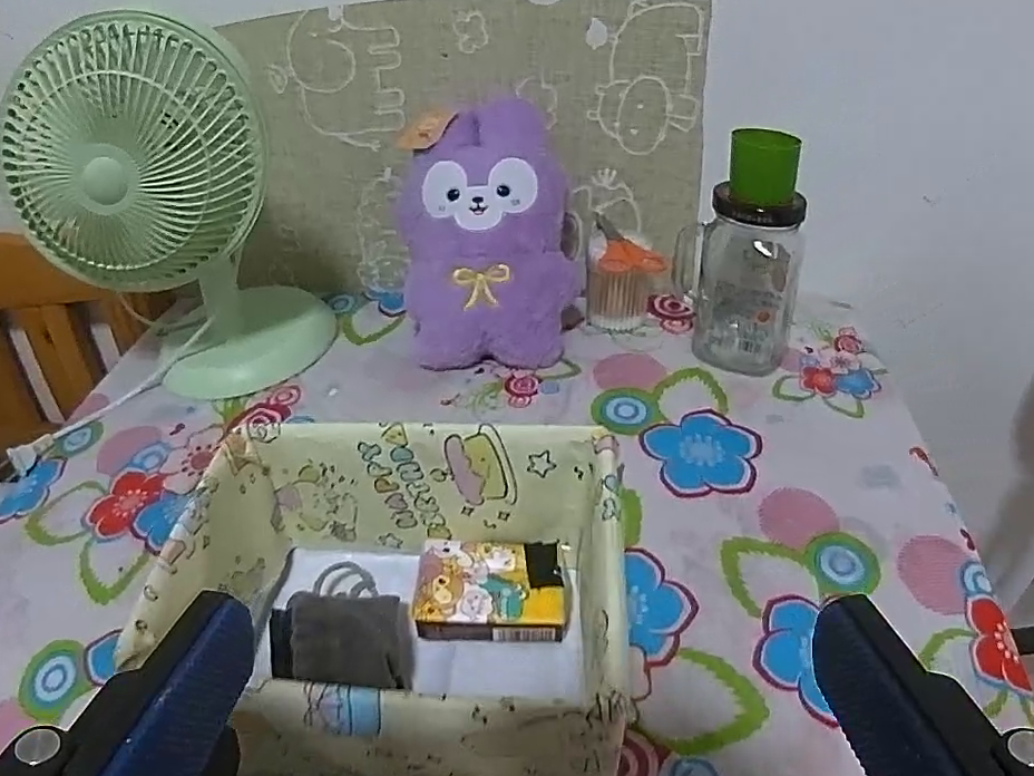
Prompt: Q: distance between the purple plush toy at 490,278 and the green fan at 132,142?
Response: Approximately 28.2 centimeters.

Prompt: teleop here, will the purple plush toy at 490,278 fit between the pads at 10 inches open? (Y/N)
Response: Y

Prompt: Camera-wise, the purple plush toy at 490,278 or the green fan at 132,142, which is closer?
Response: The green fan, it seems.

